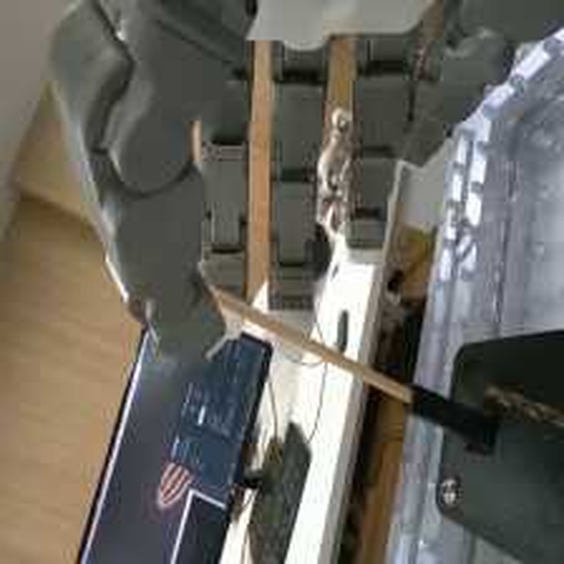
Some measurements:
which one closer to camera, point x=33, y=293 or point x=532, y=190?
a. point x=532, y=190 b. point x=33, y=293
a
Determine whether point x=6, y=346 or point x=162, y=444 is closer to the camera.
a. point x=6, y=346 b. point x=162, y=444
b
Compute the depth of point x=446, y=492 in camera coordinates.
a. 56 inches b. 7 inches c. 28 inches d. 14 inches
b
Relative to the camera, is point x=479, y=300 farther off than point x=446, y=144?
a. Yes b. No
b
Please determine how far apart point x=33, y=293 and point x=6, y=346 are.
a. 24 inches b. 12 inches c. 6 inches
b
